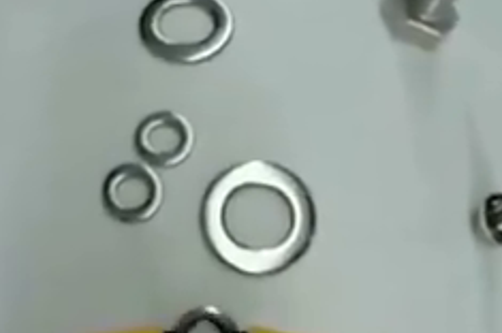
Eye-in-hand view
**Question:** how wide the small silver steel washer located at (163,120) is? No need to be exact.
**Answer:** 2 centimeters.

